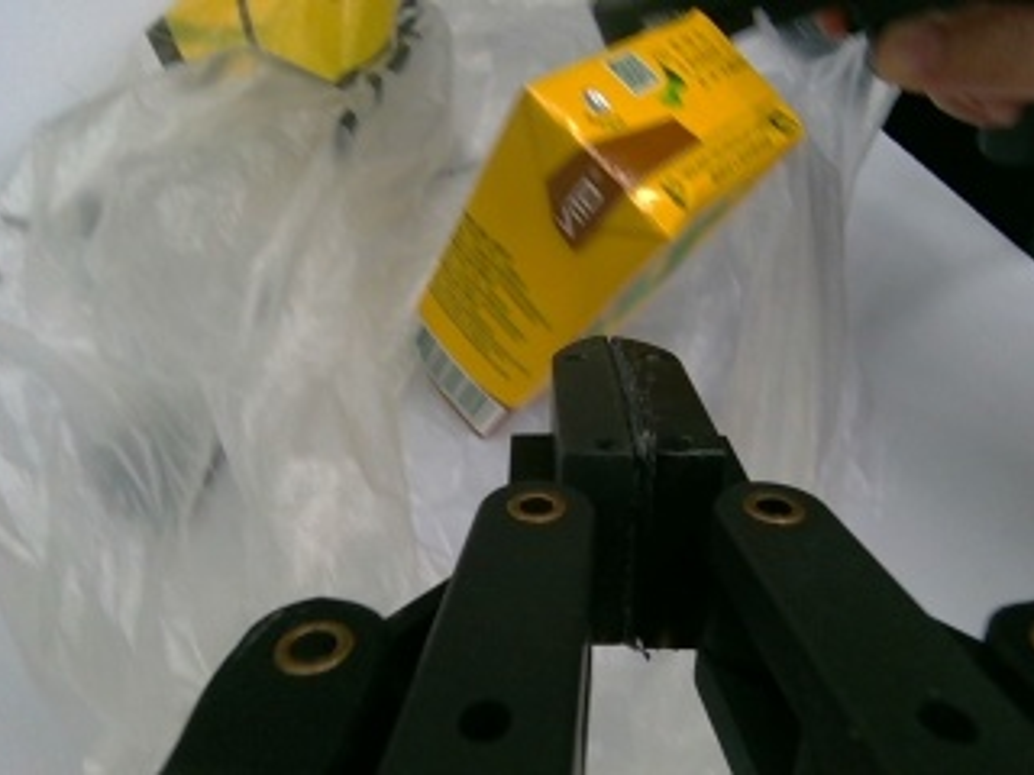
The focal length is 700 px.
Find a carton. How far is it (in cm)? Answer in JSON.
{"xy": [647, 134], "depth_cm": 13.9}
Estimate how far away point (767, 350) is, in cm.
27.3
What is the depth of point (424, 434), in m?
0.211
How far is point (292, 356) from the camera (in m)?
0.198
